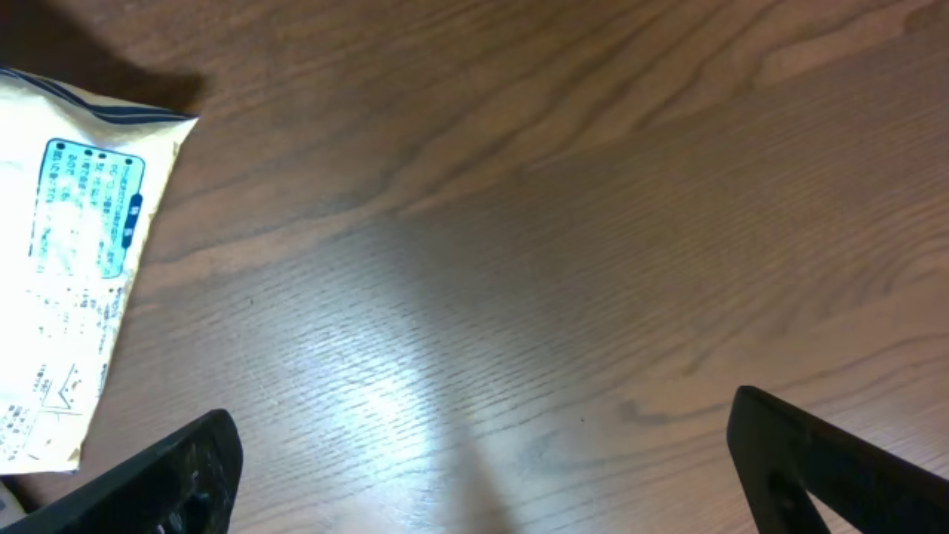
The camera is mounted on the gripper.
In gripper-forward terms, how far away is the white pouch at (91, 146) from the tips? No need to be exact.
13 centimetres
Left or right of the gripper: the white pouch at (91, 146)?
left
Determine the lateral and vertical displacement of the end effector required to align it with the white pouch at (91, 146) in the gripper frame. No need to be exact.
16 centimetres left; 3 centimetres up
